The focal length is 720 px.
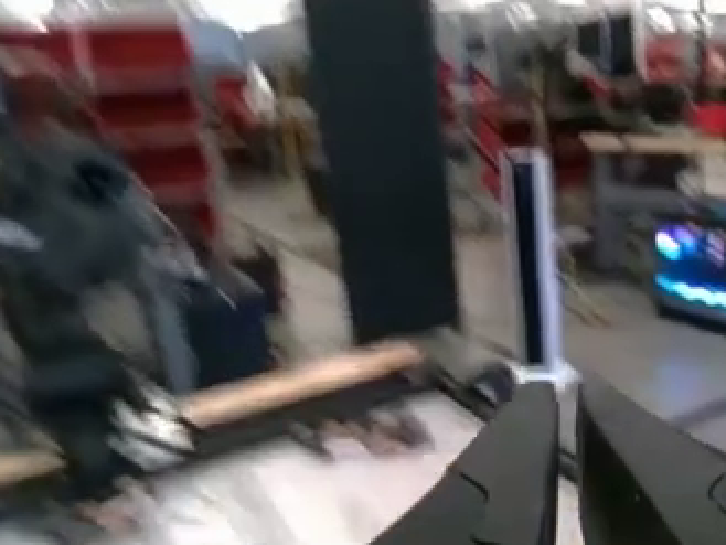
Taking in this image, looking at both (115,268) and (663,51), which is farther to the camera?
(663,51)

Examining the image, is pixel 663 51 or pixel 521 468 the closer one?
pixel 521 468

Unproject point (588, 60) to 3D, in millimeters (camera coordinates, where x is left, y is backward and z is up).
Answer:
(-1238, -3821, 1168)

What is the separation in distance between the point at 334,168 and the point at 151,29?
1648mm

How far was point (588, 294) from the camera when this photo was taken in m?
3.981

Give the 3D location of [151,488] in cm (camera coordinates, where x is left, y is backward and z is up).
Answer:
(20.1, -73.0, -21.1)

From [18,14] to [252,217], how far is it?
1575 mm

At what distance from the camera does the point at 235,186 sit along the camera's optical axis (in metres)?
4.638

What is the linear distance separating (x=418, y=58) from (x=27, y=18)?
211.2 centimetres

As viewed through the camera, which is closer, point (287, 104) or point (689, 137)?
point (689, 137)

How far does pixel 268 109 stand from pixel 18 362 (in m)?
3.881

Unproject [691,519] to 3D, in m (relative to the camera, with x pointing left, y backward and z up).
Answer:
(-0.030, -0.059, -0.022)

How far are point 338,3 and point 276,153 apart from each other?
2.204 meters

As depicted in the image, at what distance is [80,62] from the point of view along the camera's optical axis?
360.8cm

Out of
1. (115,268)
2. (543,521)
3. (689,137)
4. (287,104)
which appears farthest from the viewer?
(287,104)

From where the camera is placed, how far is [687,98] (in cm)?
372.3

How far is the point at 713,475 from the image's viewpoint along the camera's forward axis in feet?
0.219

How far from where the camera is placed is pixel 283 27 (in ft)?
13.487

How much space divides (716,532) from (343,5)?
2.478m

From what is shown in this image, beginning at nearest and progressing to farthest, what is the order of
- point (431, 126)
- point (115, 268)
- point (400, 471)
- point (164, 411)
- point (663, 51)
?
1. point (115, 268)
2. point (400, 471)
3. point (164, 411)
4. point (431, 126)
5. point (663, 51)

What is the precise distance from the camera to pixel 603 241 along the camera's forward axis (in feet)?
13.604

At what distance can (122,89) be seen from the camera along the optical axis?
12.061ft

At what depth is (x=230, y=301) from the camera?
2813 millimetres
